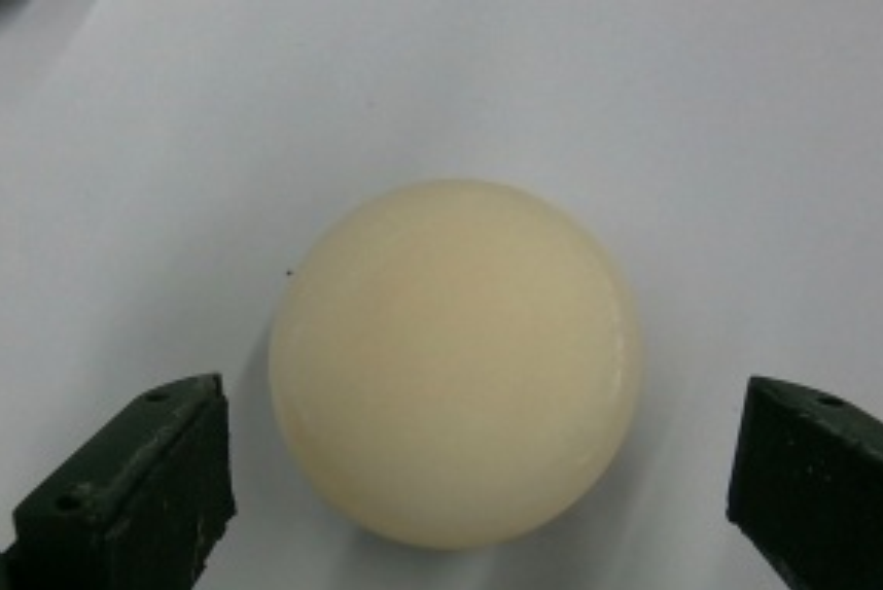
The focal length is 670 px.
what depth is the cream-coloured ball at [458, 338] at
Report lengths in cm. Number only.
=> 11.2
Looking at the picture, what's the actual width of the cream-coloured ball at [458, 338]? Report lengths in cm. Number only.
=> 6.6
